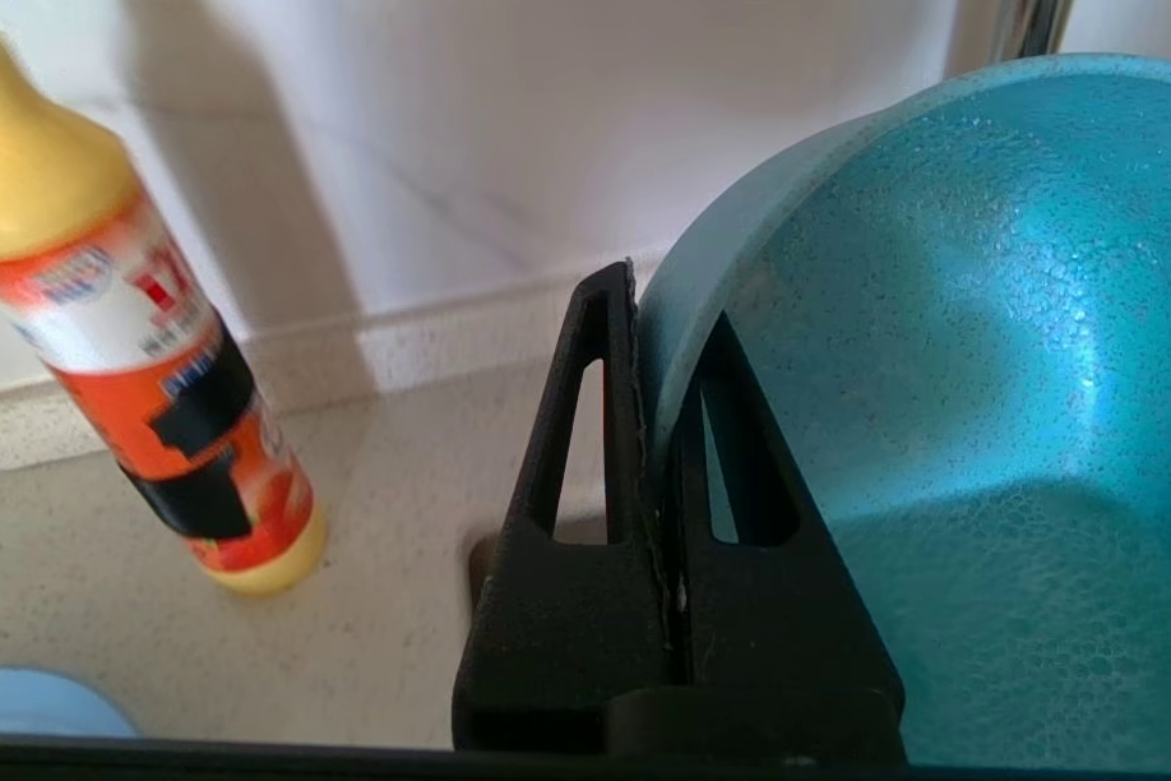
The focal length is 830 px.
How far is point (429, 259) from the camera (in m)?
0.41
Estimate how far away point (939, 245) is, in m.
0.16
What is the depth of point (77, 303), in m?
0.25
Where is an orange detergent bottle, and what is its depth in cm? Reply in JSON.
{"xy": [121, 333], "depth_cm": 25.8}
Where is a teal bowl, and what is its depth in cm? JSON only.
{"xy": [1028, 410], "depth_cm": 17.5}
